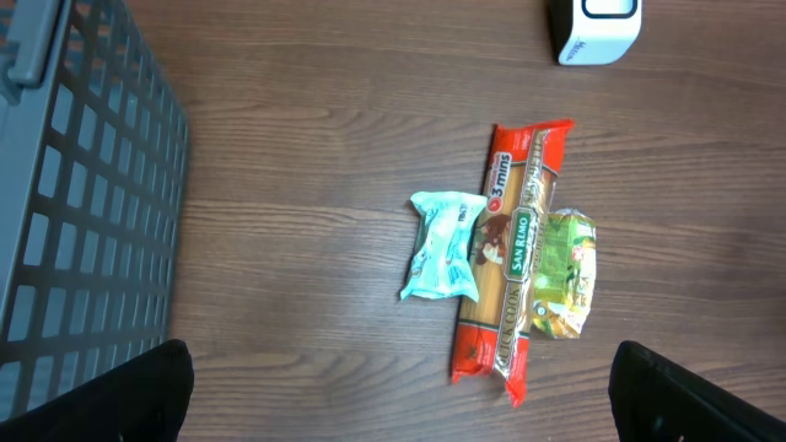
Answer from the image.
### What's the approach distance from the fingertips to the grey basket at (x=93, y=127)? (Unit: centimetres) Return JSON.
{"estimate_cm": 18.4}

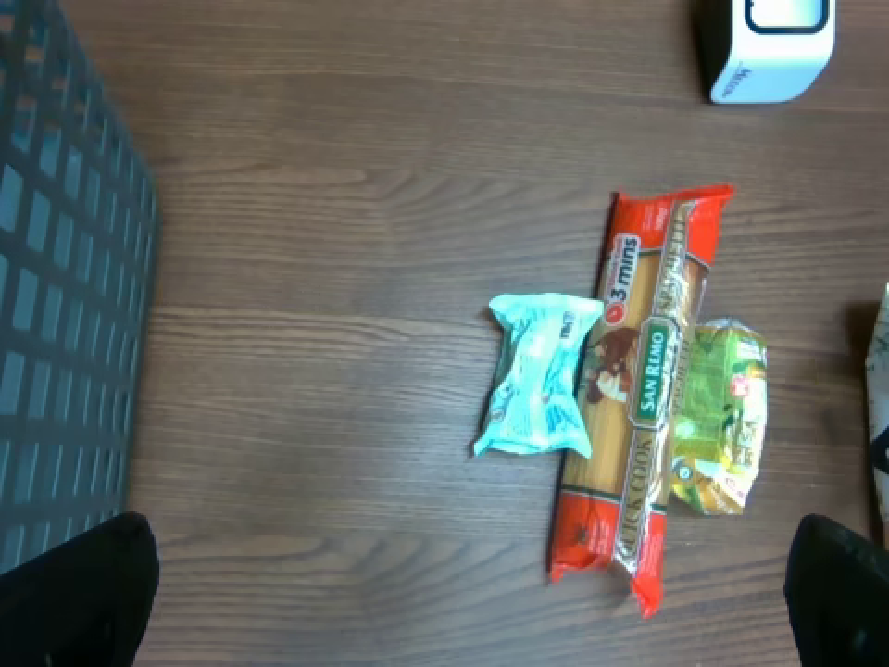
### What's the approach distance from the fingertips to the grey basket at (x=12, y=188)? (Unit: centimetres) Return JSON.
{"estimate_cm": 18.4}

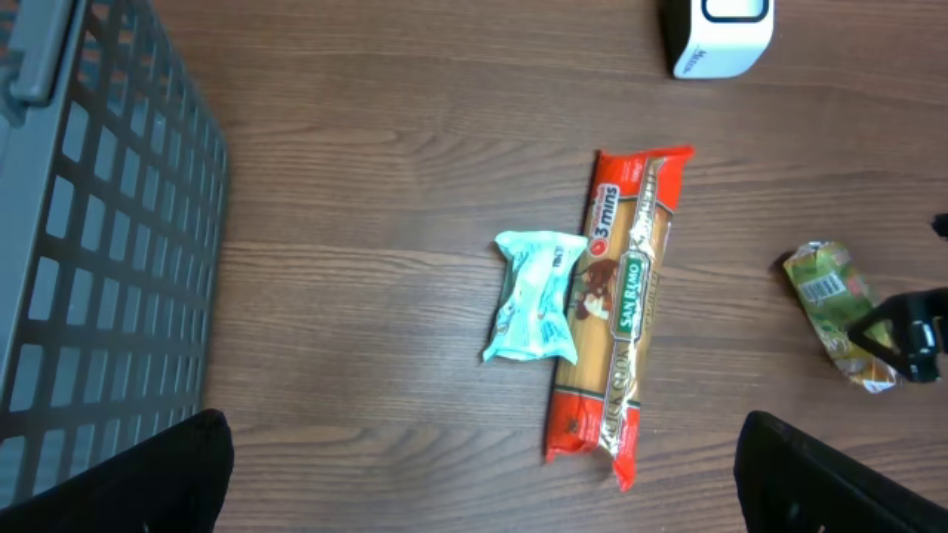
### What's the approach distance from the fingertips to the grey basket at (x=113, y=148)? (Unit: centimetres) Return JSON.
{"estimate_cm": 18.5}

